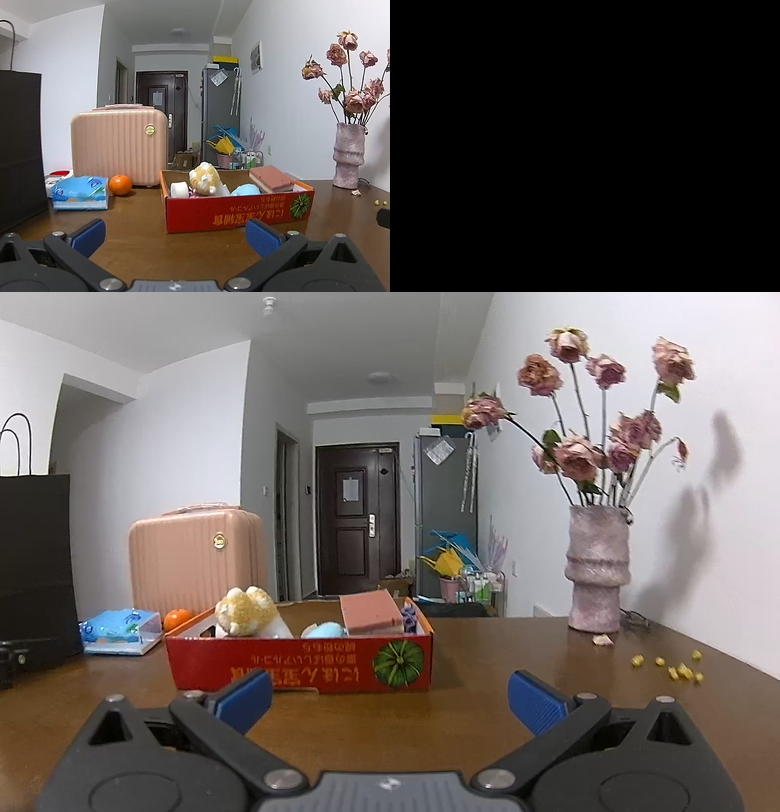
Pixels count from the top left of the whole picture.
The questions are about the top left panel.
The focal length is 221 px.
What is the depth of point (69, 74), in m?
2.606
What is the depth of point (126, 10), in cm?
264.0
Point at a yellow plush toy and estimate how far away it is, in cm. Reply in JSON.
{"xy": [204, 177], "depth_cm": 41.1}
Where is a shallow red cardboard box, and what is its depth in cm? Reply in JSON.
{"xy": [236, 209], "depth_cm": 39.3}
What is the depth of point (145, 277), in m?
0.265
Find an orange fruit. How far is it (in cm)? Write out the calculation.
Pixel: (121, 185)
Opposite edges: (120, 174), (120, 196)
Size in the image = 196 - 174 = 22 px
Actual size ≈ 6.0 cm
Distance = focal length * actual size / size in the image = 221 * 6.0 / 22 = 60.3 cm
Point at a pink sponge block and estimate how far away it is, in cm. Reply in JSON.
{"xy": [272, 177], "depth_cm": 47.5}
